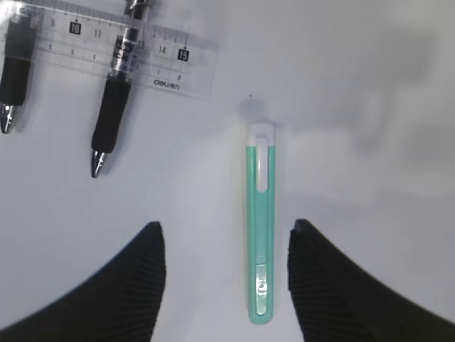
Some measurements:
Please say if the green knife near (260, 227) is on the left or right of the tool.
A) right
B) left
A
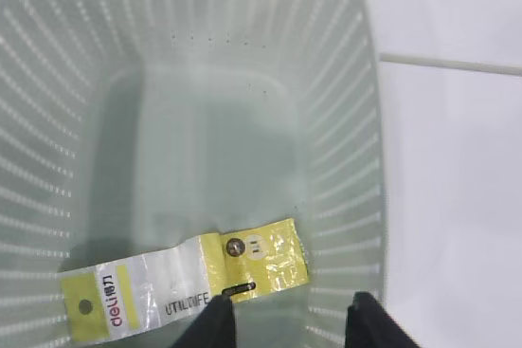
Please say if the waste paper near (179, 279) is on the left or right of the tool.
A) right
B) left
B
